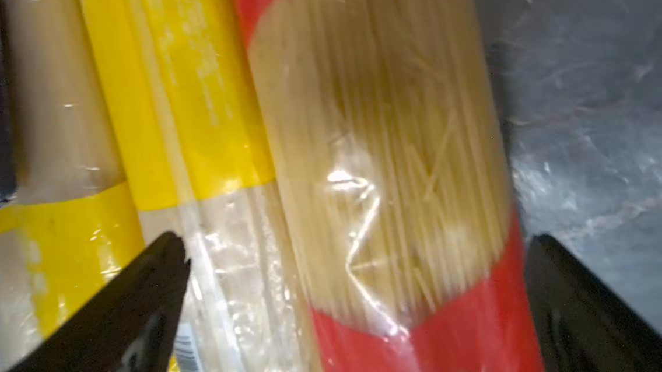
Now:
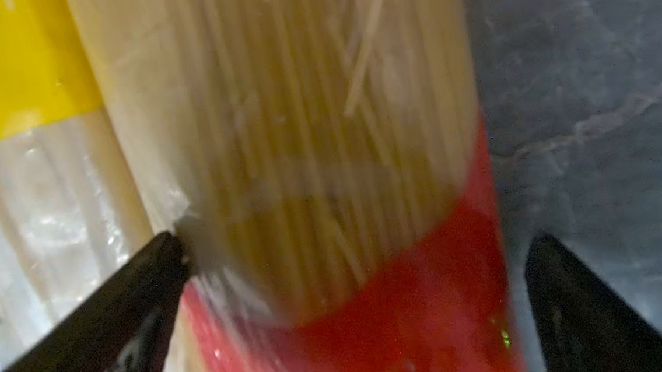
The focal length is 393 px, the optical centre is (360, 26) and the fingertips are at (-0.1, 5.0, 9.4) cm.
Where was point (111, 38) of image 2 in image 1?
[288, 148]
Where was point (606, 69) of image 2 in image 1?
[606, 183]
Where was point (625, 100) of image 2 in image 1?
[622, 207]
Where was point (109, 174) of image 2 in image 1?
[274, 223]
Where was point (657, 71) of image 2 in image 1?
[643, 188]
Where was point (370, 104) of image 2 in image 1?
[439, 197]
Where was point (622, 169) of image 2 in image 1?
[625, 257]
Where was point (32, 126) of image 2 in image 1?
[233, 188]
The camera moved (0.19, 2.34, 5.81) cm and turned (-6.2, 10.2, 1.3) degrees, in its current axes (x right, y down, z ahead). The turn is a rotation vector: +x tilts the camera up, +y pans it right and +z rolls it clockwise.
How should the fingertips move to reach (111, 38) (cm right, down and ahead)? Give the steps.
Same point in image 1: (288, 148)
Lens distortion: small
Corrected for the turn = (288, 148) rotated by (6.2, -10.2, -1.3) degrees = (218, 110)
Shift in x = 218 − 111 = 107 px
Pixels from centre = 218 − 360 = -142 px
Depth = (focal length × move right − pixels from centre × move ahead) / shift = (393 × 0.19 − (-142) × 5.81) / 107 = (74.67 − (-825.02)) / 107 = 899.69 / 107 = 8.4 cm
Right of the camera = (x − centre x) × depth / focal length = (111 − 360) × 8.4 / 393 = -5.3 cm
Down from the camera = (y − centre y) × depth / focal length = (38 − 26) × 8.4 / 393 = 0.3 cm
Offset = (right, down, depth) − fingertips = (-5.3, 0.3, 8.4) − (-0.1, 5.0, 9.4) = (-5.2, -4.7, -1.0) cm
Between the fingers? no
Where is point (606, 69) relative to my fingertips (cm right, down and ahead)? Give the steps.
Same point in image 1: (606, 183)
Lens distortion: small
Corrected for the turn = (606, 183) rotated by (6.2, -10.2, -1.3) degrees = (514, 120)
Shift in x = 514 − 606 = -92 px
Pixels from centre = 514 − 360 = 154 px
Depth = (focal length × move right − pixels from centre × move ahead) / shift = (393 × 0.19 − 154 × 5.81) / (-92) = (74.67 − 894.74) / (-92) = -820.07 / (-92) = 8.9 cm
Right of the camera = (x − centre x) × depth / focal length = (606 − 360) × 8.9 / 393 = 5.6 cm
Down from the camera = (y − centre y) × depth / focal length = (69 − 26) × 8.9 / 393 = 1.0 cm
Offset = (right, down, depth) − fingertips = (5.6, 1.0, 8.9) − (-0.1, 5.0, 9.4) = (5.7, -4.0, -0.5) cm
Between the fingers? no
